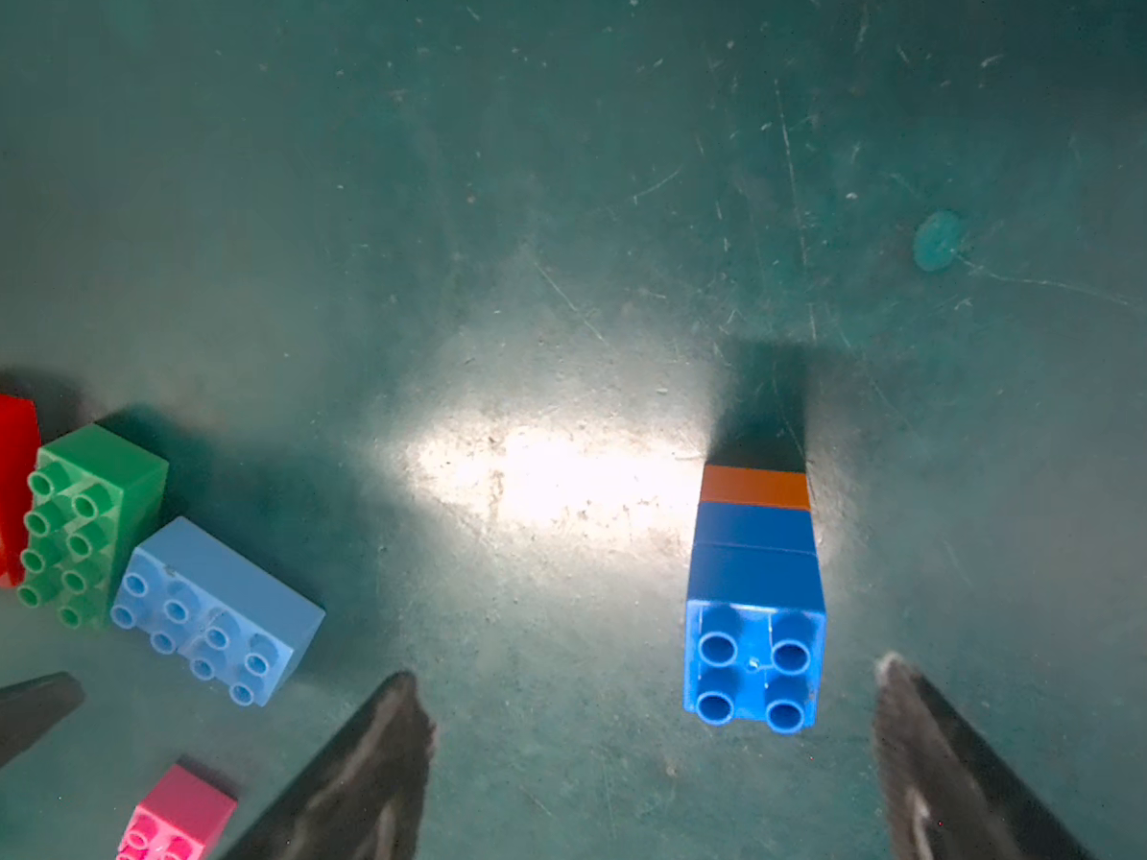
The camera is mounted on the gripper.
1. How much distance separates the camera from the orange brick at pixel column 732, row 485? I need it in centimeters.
19.3 cm.
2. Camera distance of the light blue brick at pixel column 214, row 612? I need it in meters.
0.229 m.
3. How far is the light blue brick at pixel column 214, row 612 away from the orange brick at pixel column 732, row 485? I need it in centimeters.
18.9 cm.
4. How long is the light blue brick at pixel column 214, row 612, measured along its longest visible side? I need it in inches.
2.7 in.
